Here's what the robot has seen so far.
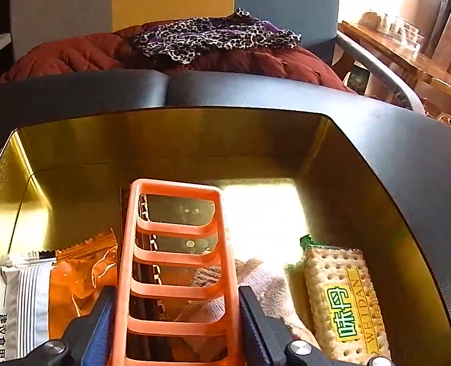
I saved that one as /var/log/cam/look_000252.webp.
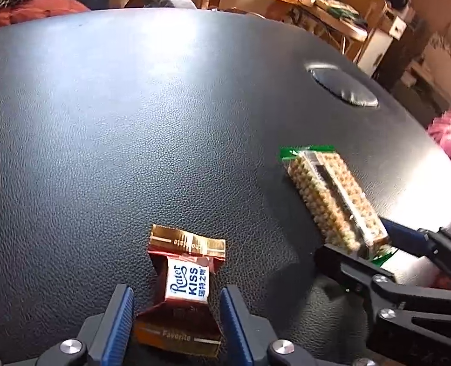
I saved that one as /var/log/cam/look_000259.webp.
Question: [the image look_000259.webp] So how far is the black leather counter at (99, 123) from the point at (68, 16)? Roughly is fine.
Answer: 29 centimetres

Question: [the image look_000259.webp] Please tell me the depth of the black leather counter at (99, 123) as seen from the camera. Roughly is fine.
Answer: 20 centimetres

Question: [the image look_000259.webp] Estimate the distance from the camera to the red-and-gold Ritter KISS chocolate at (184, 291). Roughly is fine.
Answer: 11 centimetres

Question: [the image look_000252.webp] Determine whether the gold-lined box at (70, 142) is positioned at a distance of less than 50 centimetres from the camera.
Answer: yes

